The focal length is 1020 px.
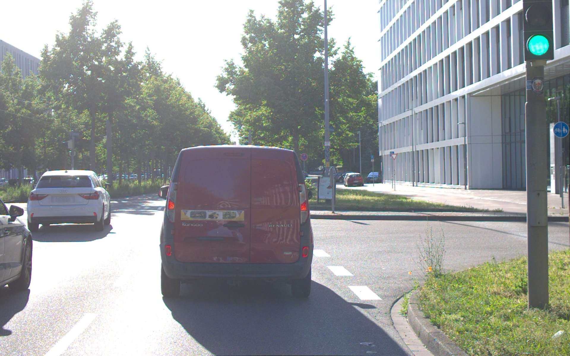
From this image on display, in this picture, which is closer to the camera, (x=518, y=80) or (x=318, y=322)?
(x=318, y=322)

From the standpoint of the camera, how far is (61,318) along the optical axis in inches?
408

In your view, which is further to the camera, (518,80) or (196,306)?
(518,80)

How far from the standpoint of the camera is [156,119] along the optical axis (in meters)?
65.0

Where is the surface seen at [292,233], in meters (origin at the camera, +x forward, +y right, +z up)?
(11.05, 0.11, -0.64)

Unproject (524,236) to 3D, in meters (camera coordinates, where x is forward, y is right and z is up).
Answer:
(22.02, 5.23, -1.34)

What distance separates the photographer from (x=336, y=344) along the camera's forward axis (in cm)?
889

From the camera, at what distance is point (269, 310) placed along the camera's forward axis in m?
10.9

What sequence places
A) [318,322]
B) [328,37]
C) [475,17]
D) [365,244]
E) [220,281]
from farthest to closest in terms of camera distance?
[475,17] > [328,37] > [365,244] > [220,281] > [318,322]

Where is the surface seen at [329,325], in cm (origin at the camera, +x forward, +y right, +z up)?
(995, 45, -147)

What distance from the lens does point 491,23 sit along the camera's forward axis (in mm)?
64671

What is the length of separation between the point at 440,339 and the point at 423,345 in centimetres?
37

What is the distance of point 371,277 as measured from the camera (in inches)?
568

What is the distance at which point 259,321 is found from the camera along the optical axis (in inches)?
408

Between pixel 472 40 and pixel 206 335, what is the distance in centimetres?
6374

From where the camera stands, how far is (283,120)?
56.3 meters

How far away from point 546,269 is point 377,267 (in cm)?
269

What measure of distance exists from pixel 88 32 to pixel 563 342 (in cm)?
4925

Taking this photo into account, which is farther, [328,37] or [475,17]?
[475,17]

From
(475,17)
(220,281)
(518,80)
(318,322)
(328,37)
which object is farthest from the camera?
(475,17)

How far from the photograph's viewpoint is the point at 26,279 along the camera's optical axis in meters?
11.9

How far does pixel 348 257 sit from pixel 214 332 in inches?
315

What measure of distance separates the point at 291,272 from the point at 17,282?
3.12 metres
